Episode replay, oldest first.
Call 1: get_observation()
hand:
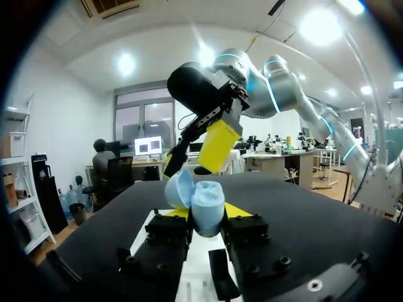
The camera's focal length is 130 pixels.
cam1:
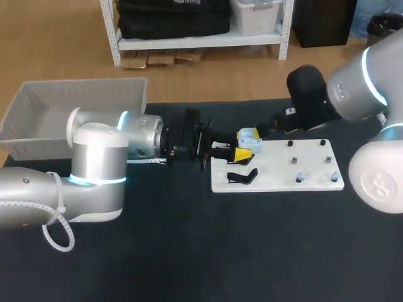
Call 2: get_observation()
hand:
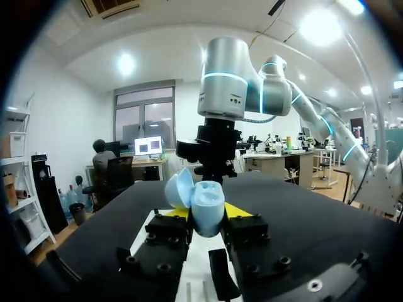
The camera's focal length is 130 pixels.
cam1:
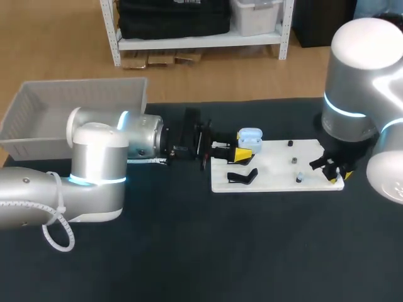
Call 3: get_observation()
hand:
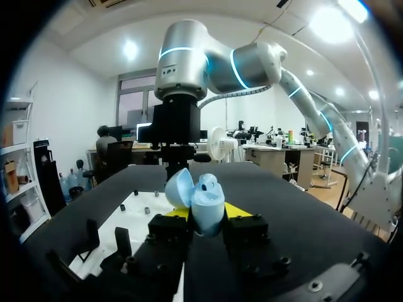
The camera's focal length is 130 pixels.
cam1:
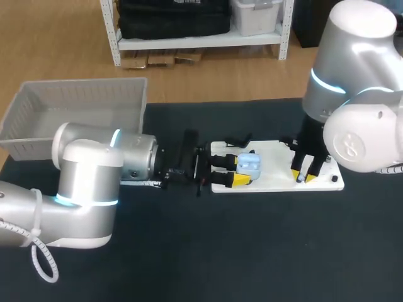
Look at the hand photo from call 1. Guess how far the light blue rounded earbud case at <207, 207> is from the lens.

4.0 inches

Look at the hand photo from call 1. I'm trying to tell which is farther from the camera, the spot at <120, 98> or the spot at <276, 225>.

The spot at <120, 98>

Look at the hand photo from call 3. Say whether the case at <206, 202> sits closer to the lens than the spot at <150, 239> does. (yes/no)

No

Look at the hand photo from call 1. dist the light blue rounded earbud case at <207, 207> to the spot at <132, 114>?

129.5 inches

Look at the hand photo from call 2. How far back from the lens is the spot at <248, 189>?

17.8 inches

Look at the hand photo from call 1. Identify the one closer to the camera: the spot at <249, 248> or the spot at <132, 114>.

The spot at <249, 248>

